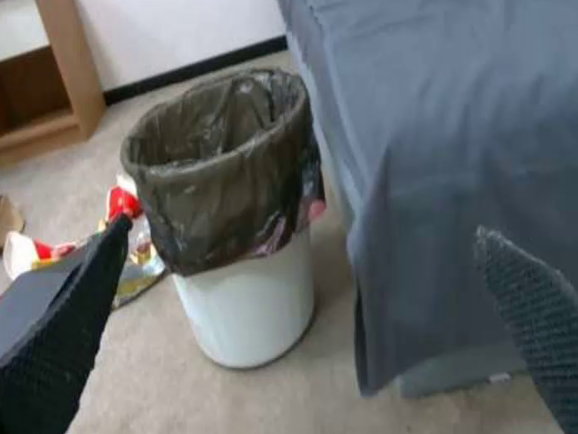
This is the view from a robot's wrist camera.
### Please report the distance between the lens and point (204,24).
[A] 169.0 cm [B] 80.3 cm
A

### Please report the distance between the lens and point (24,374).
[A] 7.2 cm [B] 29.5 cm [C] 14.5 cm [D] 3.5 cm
A

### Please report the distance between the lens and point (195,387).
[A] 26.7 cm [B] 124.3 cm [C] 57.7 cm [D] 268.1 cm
C

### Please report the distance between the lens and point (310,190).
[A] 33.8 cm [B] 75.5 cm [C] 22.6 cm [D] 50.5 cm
D

